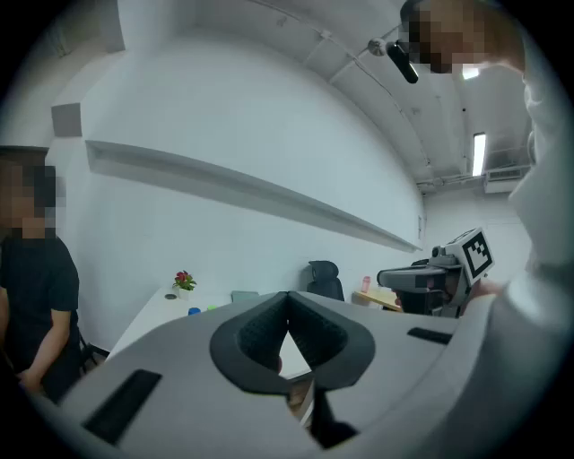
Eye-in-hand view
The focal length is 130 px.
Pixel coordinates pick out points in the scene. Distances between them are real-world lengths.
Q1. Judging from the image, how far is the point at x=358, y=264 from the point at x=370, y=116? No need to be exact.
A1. About 85 in

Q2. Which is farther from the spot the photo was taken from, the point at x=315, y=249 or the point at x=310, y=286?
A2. The point at x=315, y=249

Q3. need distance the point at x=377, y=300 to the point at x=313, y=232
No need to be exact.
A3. About 37 in

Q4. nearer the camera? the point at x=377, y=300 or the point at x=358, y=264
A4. The point at x=377, y=300

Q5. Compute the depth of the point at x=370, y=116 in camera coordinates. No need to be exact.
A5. About 59 in

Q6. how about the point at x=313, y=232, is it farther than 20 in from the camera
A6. Yes

